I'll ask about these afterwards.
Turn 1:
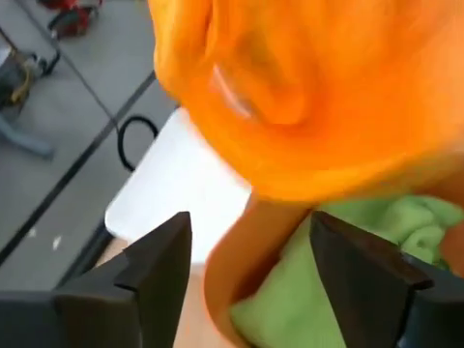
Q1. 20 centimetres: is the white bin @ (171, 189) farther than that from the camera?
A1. yes

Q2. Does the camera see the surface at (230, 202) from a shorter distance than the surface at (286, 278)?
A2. no

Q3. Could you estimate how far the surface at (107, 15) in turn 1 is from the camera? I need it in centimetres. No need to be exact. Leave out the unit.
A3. 306

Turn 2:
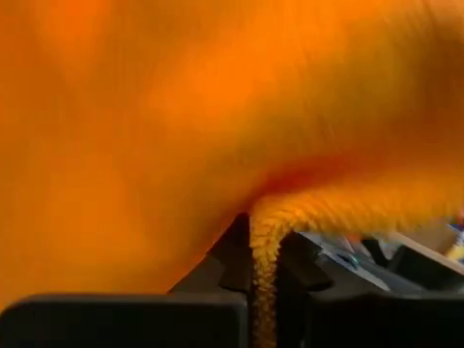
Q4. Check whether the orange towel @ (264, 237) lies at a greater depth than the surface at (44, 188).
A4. no

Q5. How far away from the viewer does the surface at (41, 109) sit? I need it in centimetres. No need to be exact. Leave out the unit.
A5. 11

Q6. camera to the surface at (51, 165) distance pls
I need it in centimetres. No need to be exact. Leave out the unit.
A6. 11

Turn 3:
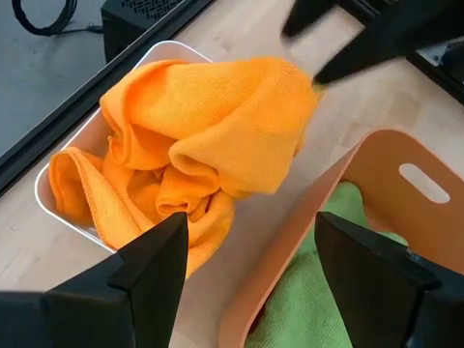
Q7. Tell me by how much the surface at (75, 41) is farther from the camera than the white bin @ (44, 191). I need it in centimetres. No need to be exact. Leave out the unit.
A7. 114

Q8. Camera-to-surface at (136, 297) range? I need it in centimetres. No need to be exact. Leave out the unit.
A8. 6

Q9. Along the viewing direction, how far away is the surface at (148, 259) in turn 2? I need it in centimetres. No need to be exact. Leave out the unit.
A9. 11

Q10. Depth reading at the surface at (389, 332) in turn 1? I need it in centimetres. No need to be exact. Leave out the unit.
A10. 7

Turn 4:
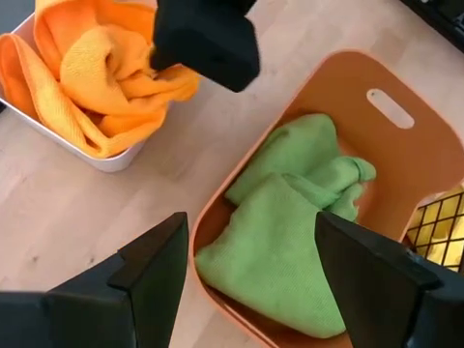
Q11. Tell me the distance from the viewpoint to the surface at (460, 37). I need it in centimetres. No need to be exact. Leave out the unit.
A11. 52

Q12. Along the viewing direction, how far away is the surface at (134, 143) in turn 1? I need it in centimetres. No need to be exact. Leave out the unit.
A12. 193

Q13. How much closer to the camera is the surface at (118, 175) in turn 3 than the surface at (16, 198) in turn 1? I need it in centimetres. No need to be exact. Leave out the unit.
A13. 159

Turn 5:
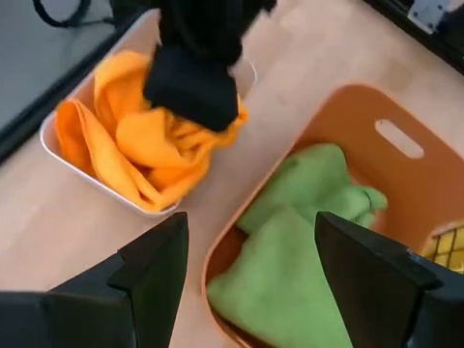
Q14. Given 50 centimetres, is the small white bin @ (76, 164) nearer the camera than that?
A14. yes

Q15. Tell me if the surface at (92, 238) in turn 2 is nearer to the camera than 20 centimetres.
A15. yes

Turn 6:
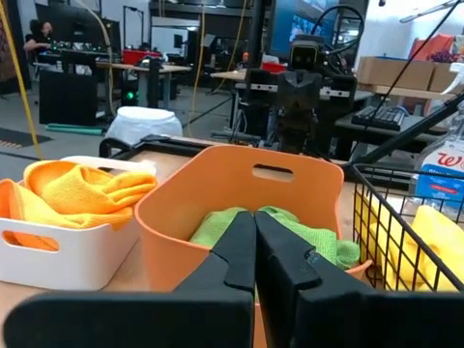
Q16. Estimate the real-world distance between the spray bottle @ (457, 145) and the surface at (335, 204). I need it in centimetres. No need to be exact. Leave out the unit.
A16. 36

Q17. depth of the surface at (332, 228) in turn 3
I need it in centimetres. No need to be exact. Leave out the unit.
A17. 9

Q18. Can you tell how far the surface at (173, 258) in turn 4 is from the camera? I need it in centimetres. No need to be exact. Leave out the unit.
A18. 8

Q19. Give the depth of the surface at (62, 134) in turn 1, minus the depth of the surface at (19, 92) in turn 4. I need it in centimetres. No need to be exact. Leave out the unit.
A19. 185

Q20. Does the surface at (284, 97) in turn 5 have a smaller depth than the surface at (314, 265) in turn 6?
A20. no

